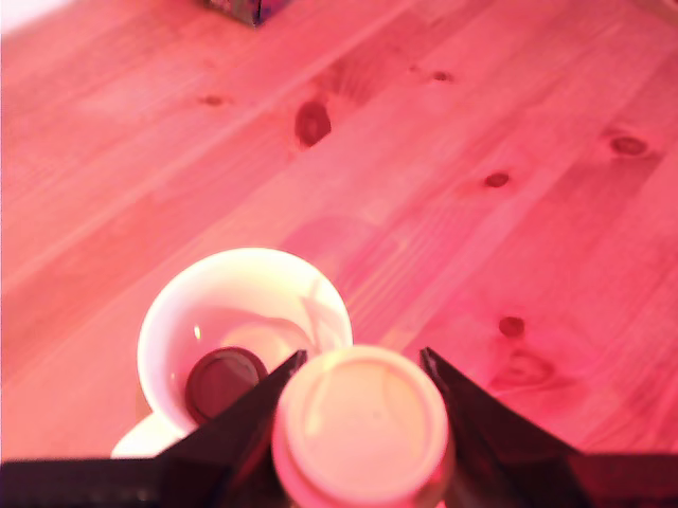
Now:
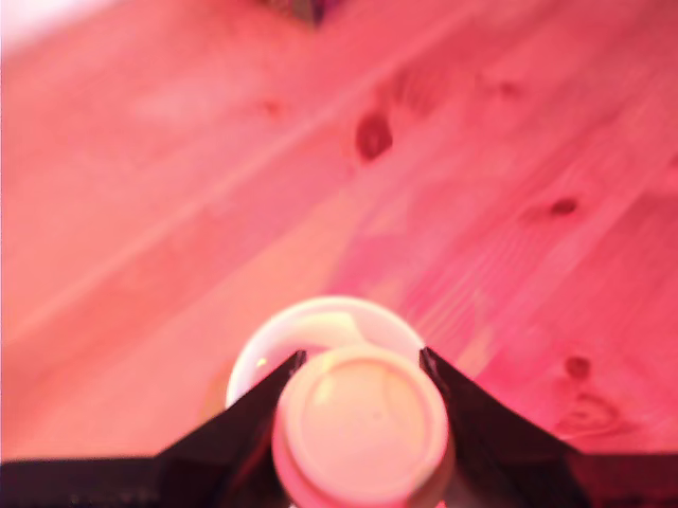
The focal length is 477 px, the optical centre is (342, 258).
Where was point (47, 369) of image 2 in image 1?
out of view
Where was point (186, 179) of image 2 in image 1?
[128, 169]
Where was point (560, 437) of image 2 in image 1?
[496, 393]
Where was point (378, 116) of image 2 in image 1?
[317, 105]
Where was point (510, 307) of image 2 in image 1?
[445, 274]
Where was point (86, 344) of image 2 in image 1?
[24, 326]
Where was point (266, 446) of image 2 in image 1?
on the gripper
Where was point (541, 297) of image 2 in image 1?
[475, 264]
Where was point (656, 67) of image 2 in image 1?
[584, 51]
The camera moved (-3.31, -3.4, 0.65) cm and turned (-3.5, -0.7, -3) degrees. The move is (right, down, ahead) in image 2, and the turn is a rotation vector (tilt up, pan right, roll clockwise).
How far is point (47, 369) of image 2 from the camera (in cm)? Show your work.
In image 1: out of view, so can't triangulate
Depth ≈ 24.9 cm
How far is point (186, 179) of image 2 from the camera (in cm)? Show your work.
In image 1: (128, 169)
Lens distortion: small
With the camera's turn undone = (128, 169) rotated by (3.5, 0.7, 3) degrees = (138, 128)
Parallax in y = 128 − 179 = -51 px
Pixels from centre = 128 − 258 = -130 px
Depth = (focal length × move down − pixels from centre × move ahead) ÷ parallax = (477 × (-3.4) − (-130) × 0.65) ÷ (-51) = (-1621.8 − (-84.5)) ÷ (-51) = -1537.3 ÷ (-51) = 30.1 cm
